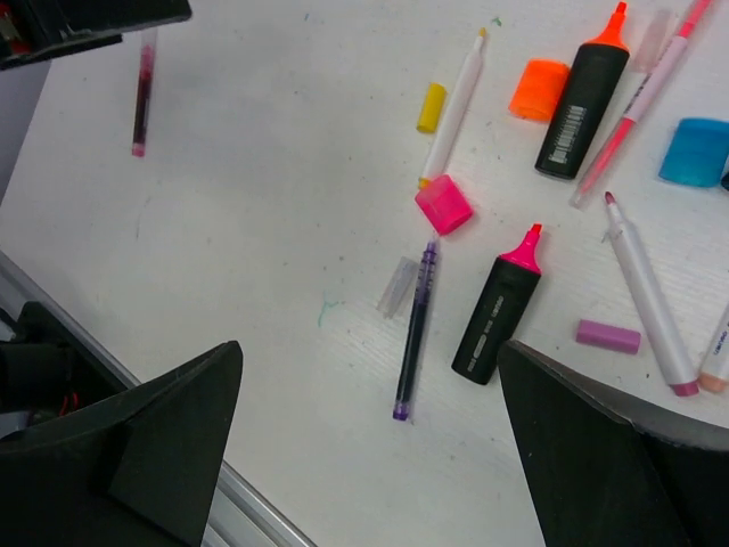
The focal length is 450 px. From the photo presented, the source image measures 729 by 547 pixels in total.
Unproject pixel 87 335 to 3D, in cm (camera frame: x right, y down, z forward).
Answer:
(-29.1, 5.6, 45.1)

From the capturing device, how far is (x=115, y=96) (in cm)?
46.8

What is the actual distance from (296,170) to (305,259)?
0.235ft

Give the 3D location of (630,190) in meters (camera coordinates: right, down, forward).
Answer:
(0.142, -0.050, 0.246)

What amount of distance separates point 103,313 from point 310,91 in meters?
0.299

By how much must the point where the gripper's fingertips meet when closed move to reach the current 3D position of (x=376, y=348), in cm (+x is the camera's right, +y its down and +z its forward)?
(0.3, 2.8, 15.5)

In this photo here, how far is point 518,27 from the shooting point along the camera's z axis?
283mm

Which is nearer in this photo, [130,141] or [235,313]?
[235,313]

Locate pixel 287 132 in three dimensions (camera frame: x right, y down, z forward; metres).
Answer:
(-0.069, -0.118, 0.358)

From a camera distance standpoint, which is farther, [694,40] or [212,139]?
[212,139]

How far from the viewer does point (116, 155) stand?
45.7 centimetres

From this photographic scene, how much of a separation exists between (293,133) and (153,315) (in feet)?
0.687

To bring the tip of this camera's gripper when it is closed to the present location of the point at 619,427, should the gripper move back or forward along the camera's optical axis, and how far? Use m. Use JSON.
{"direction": "back", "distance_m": 0.070}

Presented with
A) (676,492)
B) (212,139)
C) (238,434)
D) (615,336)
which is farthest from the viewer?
(212,139)

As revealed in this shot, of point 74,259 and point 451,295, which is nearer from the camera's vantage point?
point 451,295

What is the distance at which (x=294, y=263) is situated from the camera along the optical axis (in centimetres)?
34.2

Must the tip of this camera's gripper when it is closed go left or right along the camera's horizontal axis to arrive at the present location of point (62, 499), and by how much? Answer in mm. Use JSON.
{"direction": "left", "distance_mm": 44}

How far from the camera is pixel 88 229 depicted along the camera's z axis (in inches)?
18.37

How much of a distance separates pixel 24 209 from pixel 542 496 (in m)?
0.634

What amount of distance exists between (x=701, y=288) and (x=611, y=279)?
4.2 cm

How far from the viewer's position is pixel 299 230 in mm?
344

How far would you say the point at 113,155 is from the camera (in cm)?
45.9

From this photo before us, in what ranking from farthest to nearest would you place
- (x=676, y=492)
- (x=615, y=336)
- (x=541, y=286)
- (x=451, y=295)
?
(x=451, y=295), (x=541, y=286), (x=615, y=336), (x=676, y=492)

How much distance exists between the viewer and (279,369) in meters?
0.339

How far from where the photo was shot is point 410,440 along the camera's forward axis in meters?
0.288

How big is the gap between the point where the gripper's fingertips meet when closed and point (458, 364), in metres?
0.134

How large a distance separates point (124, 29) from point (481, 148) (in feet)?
0.682
